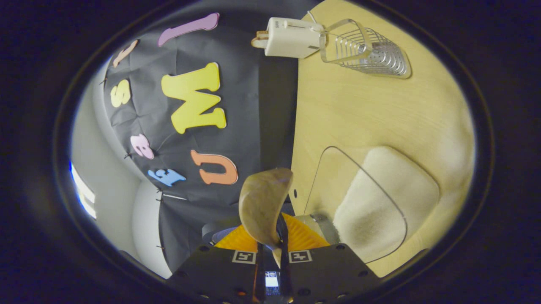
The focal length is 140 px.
Which is farther out, the spot at pixel x=222, y=168 or the spot at pixel x=319, y=174?
The spot at pixel x=222, y=168 is the farther one.
Tell me how far into the scene the spot at pixel x=194, y=82 sits, measured from the camera. Round it.
It's roughly 17 inches from the lens.
What's the depth to the spot at pixel x=294, y=225? Round it.
It's about 4 inches away.
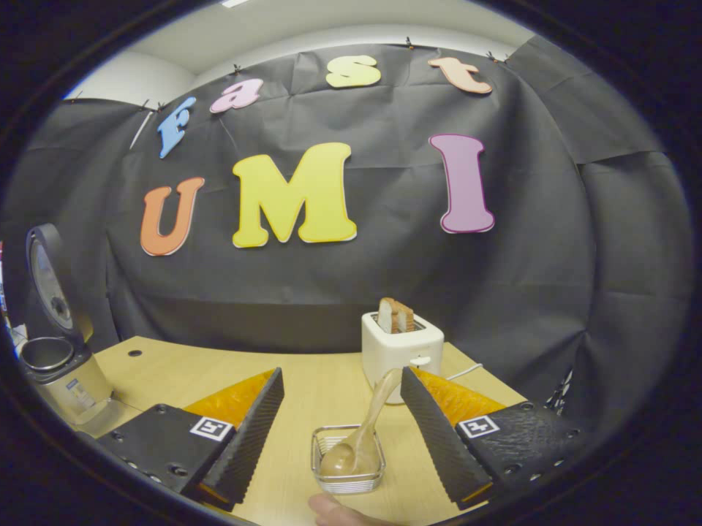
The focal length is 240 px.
Which is farther out, the spot at pixel x=210, y=421 or the spot at pixel x=470, y=137?
The spot at pixel x=470, y=137 is the farther one.
Tell me how far into the scene the spot at pixel x=341, y=161 sits, measured from the camera. Round it.
It's roughly 24 inches from the lens.
What's the depth to the spot at pixel x=330, y=317? Round it.
It's about 24 inches away.
